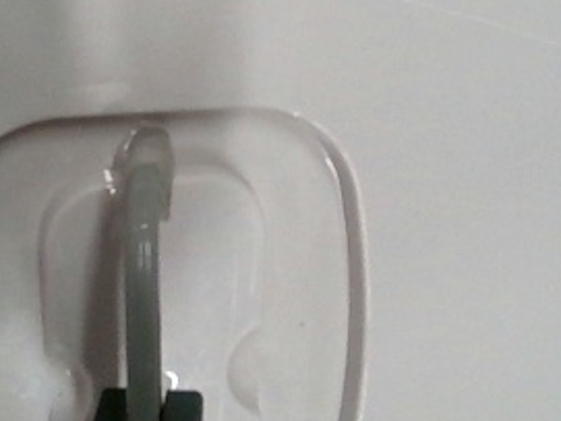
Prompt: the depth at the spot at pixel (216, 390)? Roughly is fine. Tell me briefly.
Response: 0.23 m from the camera.

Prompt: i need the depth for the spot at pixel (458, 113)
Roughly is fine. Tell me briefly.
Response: Roughly 0.23 m from the viewpoint.

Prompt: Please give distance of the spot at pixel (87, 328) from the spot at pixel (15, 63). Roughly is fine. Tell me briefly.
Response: ~0.07 m

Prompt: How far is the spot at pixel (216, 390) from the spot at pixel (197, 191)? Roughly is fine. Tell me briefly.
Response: Looks like 0.06 m.

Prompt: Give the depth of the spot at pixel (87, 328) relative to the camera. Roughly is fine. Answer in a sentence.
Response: The camera is 0.21 m from the spot at pixel (87, 328).

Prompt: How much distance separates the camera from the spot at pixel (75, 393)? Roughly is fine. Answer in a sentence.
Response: It's 0.21 m away.

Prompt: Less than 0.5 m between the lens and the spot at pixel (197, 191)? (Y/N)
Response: Y

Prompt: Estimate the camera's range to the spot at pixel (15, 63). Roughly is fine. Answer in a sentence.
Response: It's roughly 0.18 m from the lens.

